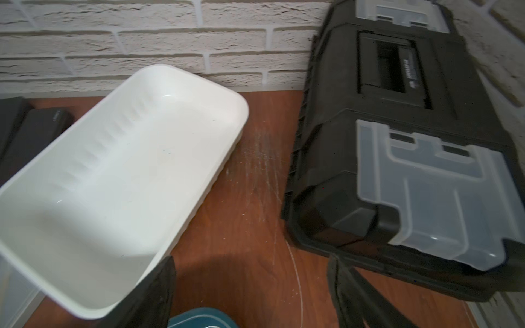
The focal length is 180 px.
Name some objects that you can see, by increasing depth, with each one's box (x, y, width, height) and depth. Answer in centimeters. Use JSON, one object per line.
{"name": "white plastic tray", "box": [356, 120, 169, 151], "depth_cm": 14.9}
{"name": "black toolbox", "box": [281, 0, 244, 301], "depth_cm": 21.9}
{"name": "white plastic tray", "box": [0, 65, 248, 254], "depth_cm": 29.3}

